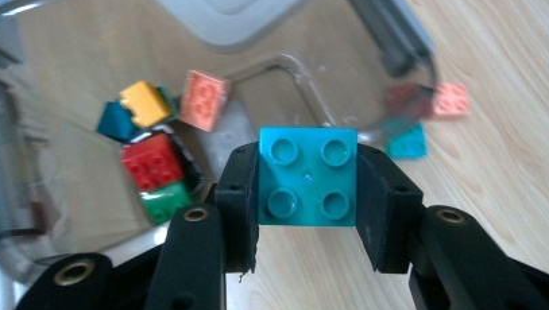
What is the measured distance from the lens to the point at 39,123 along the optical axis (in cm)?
28.6

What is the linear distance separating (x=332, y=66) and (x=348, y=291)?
0.702 ft

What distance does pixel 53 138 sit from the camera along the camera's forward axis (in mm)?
282

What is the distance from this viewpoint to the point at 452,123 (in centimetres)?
28.6

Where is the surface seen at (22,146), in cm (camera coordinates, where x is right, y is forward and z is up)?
(-14.8, 17.1, 0.5)

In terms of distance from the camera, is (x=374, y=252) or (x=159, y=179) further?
(x=159, y=179)

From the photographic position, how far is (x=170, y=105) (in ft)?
0.84

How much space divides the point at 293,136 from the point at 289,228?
0.559 ft

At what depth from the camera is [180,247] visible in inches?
2.40

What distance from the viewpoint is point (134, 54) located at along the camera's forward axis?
30.6cm

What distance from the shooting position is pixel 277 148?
106 mm

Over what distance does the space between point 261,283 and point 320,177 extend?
0.18 metres

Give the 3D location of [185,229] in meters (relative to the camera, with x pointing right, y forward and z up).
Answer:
(-0.020, 0.066, -0.017)

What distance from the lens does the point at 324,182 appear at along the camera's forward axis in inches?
4.06

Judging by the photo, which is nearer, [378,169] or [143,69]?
[378,169]

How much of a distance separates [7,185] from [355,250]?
0.24 meters

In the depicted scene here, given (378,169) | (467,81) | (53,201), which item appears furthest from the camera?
(467,81)

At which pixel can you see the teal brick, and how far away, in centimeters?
[308,177], 10.4 centimeters
